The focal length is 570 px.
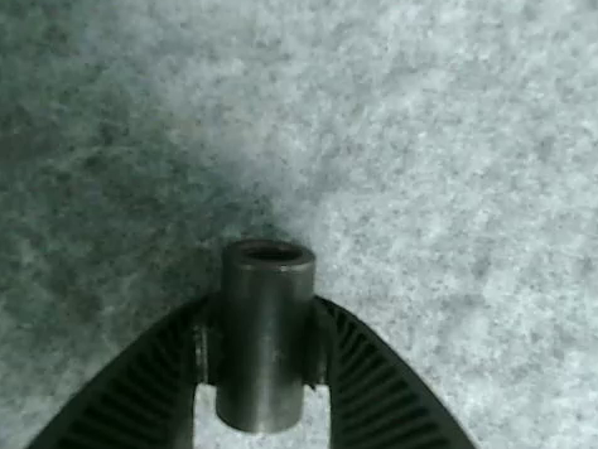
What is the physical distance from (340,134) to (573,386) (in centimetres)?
8.4

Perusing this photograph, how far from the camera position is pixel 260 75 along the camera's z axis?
0.121 meters

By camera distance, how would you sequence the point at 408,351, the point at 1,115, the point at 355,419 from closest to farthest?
the point at 355,419 → the point at 1,115 → the point at 408,351

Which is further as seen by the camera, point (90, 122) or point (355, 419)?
point (90, 122)

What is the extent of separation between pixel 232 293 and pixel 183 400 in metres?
0.020

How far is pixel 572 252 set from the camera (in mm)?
137

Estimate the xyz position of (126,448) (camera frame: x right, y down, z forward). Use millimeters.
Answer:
(-25, 32, 82)

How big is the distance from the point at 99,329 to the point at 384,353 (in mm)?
59

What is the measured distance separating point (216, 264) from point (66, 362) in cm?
3.6

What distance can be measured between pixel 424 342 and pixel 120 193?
75mm

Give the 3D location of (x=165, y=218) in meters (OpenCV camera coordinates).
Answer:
(-0.028, -0.001, 0.119)

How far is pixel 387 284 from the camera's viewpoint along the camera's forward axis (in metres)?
0.130

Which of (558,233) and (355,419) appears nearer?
(355,419)

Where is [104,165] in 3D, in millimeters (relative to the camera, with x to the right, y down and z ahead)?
(-40, -12, 116)

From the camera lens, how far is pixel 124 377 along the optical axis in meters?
0.092

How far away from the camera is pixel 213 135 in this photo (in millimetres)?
120

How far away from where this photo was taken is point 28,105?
11.3 cm

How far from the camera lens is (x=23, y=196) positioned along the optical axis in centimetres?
11.4

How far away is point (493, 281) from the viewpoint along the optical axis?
5.29 inches

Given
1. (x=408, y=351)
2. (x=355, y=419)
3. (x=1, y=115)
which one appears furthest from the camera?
(x=408, y=351)

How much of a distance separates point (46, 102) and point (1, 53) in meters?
0.012

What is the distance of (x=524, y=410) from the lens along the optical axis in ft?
0.454
